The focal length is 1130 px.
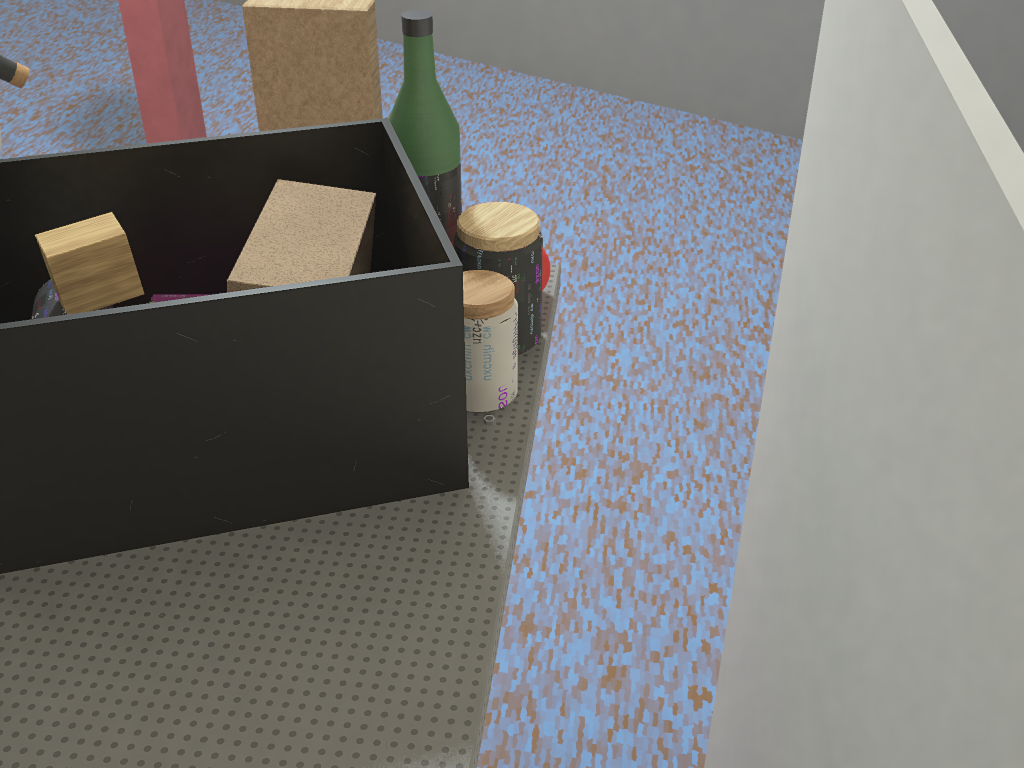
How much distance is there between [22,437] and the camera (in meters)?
0.834

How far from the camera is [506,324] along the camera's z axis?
1019 millimetres

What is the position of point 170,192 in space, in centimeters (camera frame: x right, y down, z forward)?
(-32.1, -18.0, 106.5)

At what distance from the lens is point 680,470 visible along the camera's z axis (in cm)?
244.3

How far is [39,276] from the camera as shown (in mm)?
1075

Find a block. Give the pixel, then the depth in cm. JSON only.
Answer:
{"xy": [90, 264], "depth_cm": 90.6}

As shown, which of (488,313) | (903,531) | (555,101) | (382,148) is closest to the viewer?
(903,531)

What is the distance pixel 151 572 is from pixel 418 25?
56.0 centimetres

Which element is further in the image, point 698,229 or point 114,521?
point 698,229

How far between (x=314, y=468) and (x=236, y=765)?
25.3cm

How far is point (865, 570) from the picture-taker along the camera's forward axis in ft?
2.483

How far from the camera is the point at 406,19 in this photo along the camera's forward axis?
42.58 inches

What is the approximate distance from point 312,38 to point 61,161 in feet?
4.889

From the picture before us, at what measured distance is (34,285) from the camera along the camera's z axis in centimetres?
107.9

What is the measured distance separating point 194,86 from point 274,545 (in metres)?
2.631

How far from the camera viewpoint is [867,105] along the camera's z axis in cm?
86.2

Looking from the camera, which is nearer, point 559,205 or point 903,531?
point 903,531

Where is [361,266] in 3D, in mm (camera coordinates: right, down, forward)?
(-135, -105, 1017)
